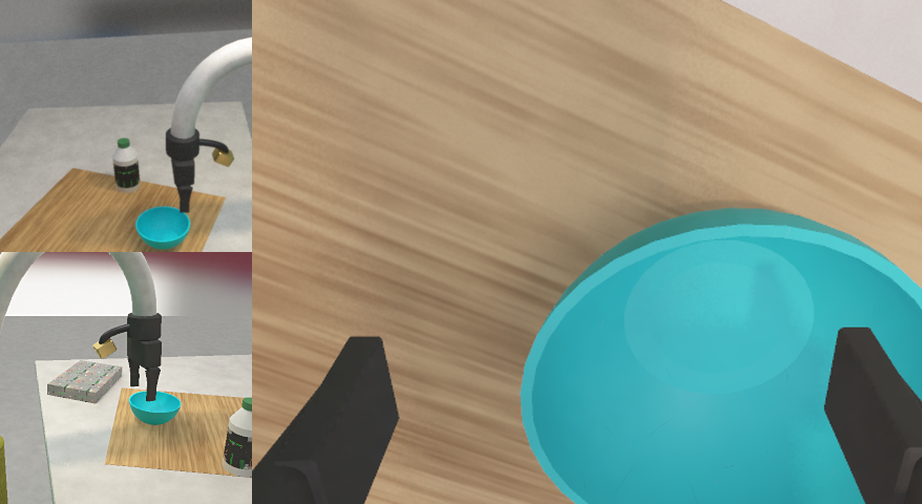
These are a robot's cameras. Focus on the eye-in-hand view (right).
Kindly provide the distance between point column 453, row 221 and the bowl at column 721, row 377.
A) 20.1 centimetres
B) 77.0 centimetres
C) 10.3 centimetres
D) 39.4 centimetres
C
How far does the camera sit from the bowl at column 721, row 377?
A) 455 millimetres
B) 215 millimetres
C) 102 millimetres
B
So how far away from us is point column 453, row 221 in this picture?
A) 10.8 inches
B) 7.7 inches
B
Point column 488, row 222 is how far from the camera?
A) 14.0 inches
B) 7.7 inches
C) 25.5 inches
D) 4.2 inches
B
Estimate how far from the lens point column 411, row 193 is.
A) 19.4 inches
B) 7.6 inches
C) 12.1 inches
B
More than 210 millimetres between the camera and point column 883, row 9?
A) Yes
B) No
B
